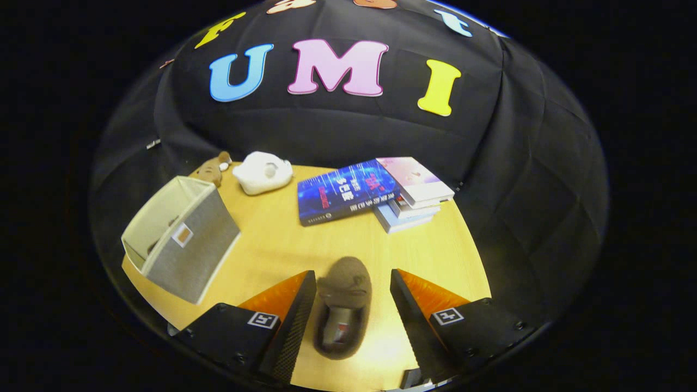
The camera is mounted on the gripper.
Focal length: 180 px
### Estimate how far from the lens the plush toy near <211, 170> is. (Unit: mm)
540 mm

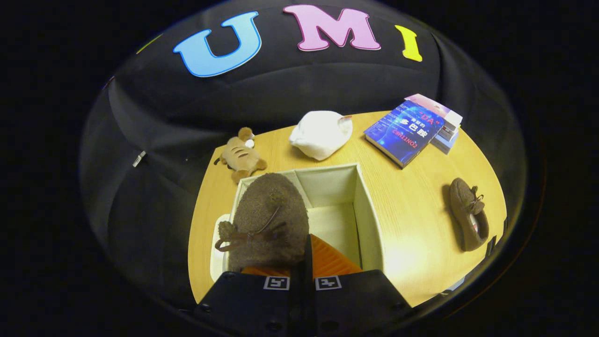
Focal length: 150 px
### Estimate how far from the lens the striped plush toy near <240, 157> is. (Unit: mm)
452 mm

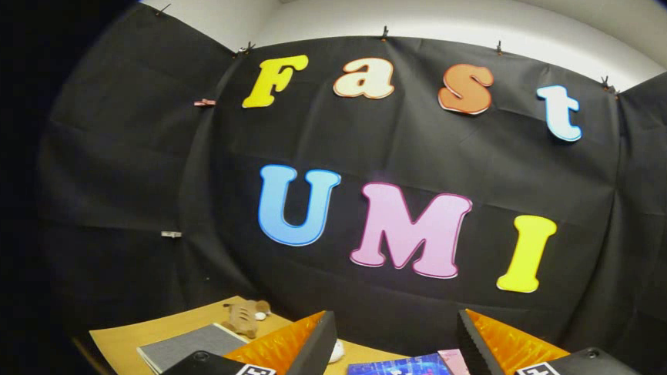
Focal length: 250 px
### Estimate how far from the lens the small plush toy near <246, 316> is. (Unit: mm)
731 mm

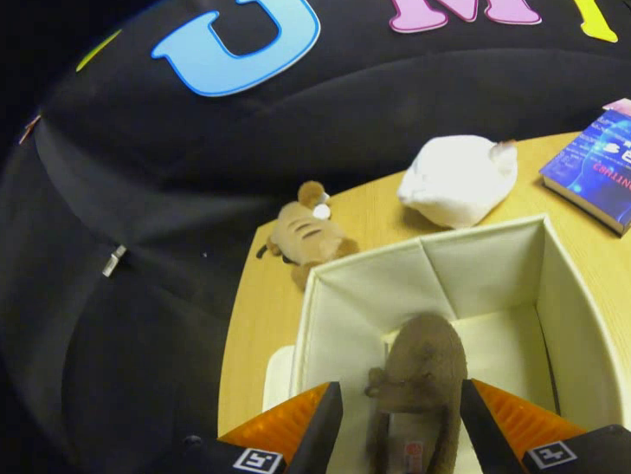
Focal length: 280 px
### Estimate how far from the lens the spot at pixel <577, 146> is. (Unit: mm)
288 mm

